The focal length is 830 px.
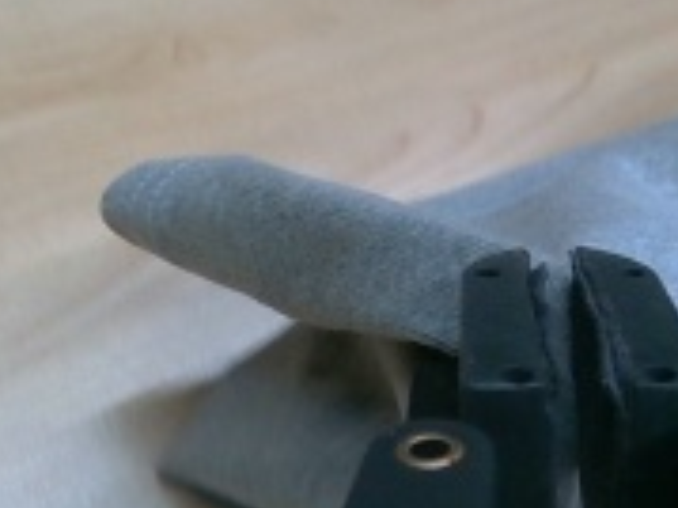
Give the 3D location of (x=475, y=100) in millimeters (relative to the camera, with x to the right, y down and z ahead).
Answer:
(50, -55, 294)

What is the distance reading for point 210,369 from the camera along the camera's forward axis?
21.1 cm

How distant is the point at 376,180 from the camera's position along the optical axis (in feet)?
0.855

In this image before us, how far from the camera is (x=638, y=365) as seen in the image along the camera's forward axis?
7.6 cm

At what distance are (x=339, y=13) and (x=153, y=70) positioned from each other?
0.245 ft

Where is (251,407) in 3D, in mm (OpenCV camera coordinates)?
(-20, 37, 204)

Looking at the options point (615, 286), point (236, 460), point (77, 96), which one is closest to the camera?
point (615, 286)

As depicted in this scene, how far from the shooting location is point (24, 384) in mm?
201

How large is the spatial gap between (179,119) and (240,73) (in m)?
0.029

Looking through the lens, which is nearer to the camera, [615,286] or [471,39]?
[615,286]

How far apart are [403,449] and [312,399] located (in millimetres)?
135

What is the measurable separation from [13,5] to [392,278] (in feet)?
0.656

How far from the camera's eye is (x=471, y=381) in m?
0.078

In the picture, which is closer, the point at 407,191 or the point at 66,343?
the point at 66,343

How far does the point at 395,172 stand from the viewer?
26.5 centimetres

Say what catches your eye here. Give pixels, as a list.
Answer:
- fabric (653, 225)

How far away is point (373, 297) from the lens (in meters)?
0.124

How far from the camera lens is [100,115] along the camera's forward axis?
0.253 m
